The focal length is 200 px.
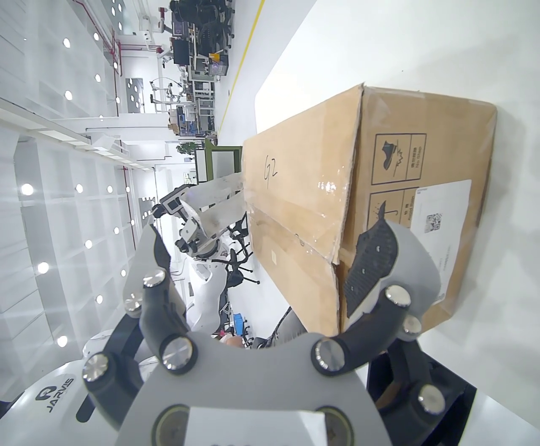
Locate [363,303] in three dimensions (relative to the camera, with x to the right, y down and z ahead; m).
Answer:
(0.038, 0.032, 0.074)

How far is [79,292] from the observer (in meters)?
4.531

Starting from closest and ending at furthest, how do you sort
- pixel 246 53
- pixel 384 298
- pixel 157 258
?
pixel 384 298 → pixel 157 258 → pixel 246 53

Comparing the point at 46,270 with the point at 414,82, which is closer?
the point at 414,82

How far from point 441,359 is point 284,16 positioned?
243.6 centimetres

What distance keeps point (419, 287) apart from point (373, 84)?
32.1 centimetres

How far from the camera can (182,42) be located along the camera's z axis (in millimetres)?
3677

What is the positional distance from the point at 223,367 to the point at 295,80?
575 millimetres

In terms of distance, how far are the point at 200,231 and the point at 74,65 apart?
6.733m

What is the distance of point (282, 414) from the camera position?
45 mm

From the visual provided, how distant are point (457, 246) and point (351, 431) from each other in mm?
229

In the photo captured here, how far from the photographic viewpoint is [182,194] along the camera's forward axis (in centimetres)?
40.0

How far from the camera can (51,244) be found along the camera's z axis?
158.49 inches

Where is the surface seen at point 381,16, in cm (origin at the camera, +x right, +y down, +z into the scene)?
(16.1, -27.5, 24.4)

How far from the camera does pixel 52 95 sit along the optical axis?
3752 millimetres

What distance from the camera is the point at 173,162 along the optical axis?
20.709ft

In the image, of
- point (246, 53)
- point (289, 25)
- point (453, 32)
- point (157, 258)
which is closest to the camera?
point (157, 258)

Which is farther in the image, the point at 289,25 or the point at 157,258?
the point at 289,25

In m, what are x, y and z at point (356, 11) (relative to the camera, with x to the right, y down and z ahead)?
(0.143, -0.318, 0.278)

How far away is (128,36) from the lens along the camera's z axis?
16.702 feet

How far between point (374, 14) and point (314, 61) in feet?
0.518

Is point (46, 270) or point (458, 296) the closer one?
point (458, 296)

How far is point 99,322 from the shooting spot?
4.722m
